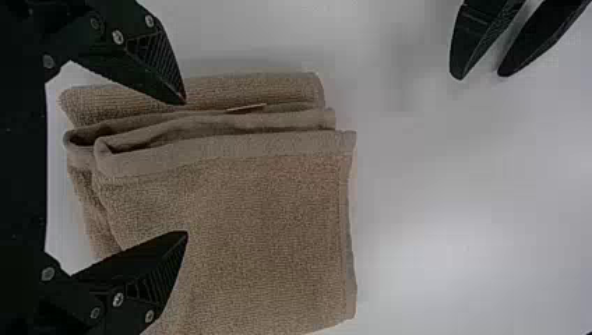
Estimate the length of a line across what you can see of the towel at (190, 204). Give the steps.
Actual size ≈ 18.8 cm
Endpoints: (83, 204), (348, 204)
Size in pixels = 348 − 83 = 265 px
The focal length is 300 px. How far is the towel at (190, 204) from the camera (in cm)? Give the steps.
Depth = focal length × actual size ÷ size in pixels = 300 × 18.8 ÷ 265 = 21.3 cm
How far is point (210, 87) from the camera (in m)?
0.216
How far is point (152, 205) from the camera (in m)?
0.205
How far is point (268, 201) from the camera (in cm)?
22.7
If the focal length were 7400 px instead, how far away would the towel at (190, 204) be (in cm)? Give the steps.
Depth = focal length × actual size ÷ size in pixels = 7400 × 18.8 ÷ 265 = 525.0 cm
